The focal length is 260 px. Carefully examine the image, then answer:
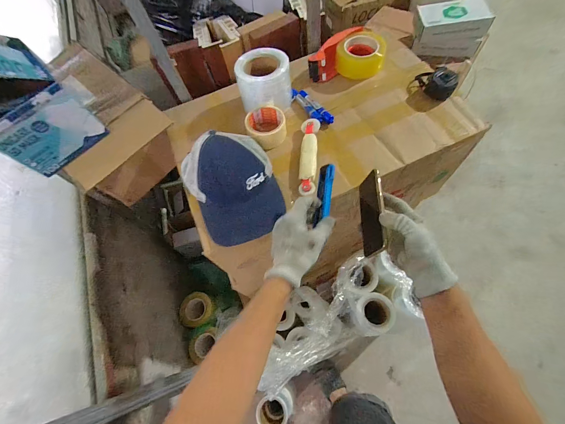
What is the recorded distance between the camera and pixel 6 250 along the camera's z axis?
511 mm

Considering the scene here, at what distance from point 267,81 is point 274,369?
82.5 centimetres

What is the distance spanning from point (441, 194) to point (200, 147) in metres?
1.446

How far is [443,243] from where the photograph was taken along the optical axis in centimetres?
143.4

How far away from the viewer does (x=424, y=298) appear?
36.8cm

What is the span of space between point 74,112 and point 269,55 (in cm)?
42.4

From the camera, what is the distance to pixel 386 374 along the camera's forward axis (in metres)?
1.143

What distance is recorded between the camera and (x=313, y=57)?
2.115ft

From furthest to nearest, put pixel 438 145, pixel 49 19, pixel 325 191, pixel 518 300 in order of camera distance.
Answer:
1. pixel 49 19
2. pixel 518 300
3. pixel 438 145
4. pixel 325 191

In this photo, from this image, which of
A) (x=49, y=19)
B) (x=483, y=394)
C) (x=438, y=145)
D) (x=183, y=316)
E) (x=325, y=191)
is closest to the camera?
(x=483, y=394)

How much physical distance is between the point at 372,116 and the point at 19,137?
0.726 meters

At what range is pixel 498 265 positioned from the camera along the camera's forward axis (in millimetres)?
1268

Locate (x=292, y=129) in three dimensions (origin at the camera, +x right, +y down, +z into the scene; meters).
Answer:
(0.024, -0.203, 0.625)

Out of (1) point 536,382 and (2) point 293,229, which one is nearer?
(2) point 293,229

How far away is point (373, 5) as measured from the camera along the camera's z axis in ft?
6.009

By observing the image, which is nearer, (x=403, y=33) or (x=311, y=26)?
(x=311, y=26)

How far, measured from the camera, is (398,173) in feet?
1.851

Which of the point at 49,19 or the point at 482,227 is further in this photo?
the point at 49,19

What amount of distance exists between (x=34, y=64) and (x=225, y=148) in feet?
1.257

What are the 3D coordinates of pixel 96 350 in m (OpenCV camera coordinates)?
(-0.466, 0.347, 0.642)

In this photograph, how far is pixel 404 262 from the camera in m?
0.394

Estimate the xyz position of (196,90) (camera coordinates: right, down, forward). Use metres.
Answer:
(-0.280, -0.398, 0.835)

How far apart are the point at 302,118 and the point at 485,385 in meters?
0.587
